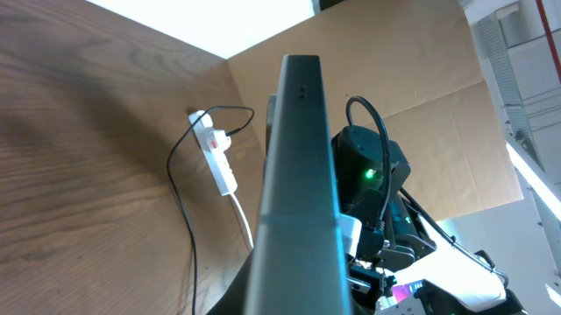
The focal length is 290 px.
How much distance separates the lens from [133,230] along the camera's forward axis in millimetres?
399

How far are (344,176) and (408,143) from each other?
30.71 inches

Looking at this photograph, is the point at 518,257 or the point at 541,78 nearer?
the point at 541,78

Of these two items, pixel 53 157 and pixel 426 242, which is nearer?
pixel 426 242

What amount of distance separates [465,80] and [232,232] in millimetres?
824

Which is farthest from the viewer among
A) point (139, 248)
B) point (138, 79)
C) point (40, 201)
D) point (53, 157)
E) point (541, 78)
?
point (541, 78)

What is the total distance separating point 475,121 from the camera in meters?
0.886

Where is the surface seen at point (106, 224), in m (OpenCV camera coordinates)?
(-0.226, 0.085, 0.362)

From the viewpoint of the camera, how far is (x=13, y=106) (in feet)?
1.006

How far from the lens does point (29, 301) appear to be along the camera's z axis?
26.1 cm

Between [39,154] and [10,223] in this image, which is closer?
[10,223]

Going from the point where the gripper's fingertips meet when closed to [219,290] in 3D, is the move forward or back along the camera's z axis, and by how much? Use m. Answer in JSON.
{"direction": "back", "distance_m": 0.029}

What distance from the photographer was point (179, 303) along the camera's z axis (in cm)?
43.1

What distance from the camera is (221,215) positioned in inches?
25.20

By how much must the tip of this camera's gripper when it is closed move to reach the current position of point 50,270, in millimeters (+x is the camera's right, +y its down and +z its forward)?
(-234, 81, 189)

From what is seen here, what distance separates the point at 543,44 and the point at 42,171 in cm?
338.7

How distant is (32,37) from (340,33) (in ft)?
2.663

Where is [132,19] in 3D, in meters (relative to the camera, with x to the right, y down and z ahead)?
(-0.308, -0.284, 0.579)

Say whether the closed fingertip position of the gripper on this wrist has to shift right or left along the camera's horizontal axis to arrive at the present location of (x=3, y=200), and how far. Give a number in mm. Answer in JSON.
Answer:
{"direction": "left", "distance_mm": 265}

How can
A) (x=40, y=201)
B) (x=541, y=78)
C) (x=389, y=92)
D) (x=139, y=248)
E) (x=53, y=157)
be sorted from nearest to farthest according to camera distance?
(x=40, y=201), (x=53, y=157), (x=139, y=248), (x=389, y=92), (x=541, y=78)

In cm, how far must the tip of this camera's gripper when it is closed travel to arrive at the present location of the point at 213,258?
50.5

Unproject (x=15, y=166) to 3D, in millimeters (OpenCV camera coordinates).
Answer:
(-273, 9, 287)

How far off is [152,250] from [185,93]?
15.54 inches

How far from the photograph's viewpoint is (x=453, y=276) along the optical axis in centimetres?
33.6

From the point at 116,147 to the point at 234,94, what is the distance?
63.8 centimetres

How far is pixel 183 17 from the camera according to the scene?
668 millimetres

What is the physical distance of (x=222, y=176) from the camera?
2.173ft
